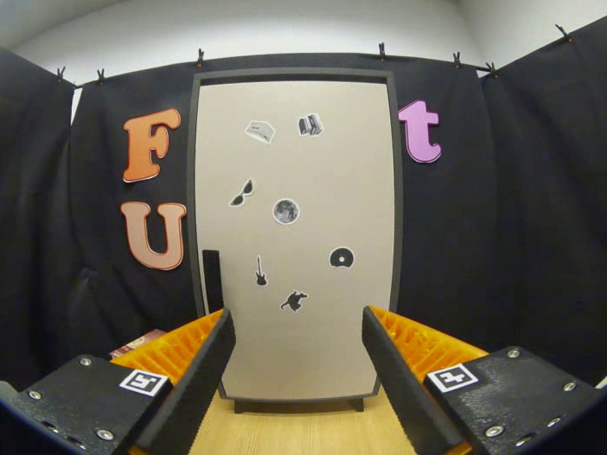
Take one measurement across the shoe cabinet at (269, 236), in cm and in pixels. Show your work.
True size ≈ 35.7 cm
Edges: (195, 236), (400, 236)
Apparent size = 400 - 195 = 205 px
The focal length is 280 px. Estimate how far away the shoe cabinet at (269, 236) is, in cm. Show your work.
Depth = focal length × true size / apparent size = 280 × 35.7 / 205 = 48.8 cm
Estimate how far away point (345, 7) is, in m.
1.134
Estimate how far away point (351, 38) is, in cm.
112.2
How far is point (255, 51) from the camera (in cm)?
109.6
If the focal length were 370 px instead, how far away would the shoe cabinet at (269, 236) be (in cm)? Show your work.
Depth = focal length × true size / apparent size = 370 × 35.7 / 205 = 64.4 cm
